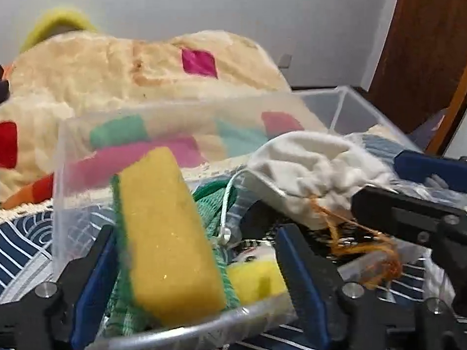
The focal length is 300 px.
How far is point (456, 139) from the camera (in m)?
0.990
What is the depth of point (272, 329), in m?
0.164
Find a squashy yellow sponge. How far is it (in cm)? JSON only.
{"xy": [174, 274], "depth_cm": 9.8}
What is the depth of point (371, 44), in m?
1.957
